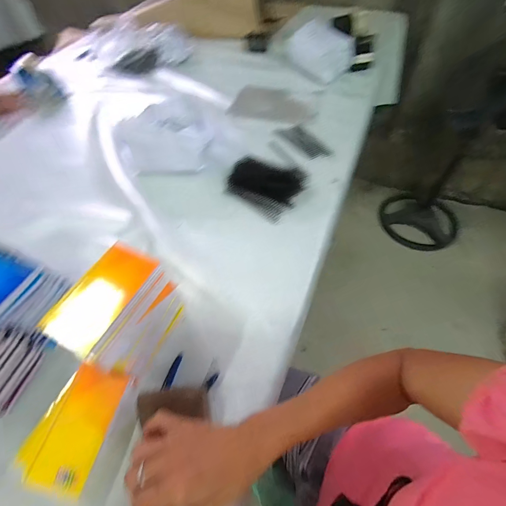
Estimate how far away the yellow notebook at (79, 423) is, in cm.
35.5
